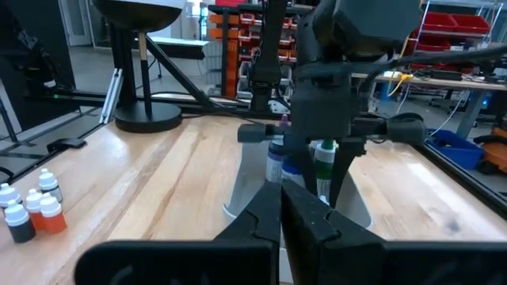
(1) If this photo were printed on thin paper and viewed from the front, which side would the small white bottle cap at x=17, y=214 be on, right or left?
(1) left
(2) right
Solution: (1)
(2) If the camera had to face away from the orange bottle at x=51, y=212, which way would it rotate, right or left?
(1) right
(2) left
Solution: (1)
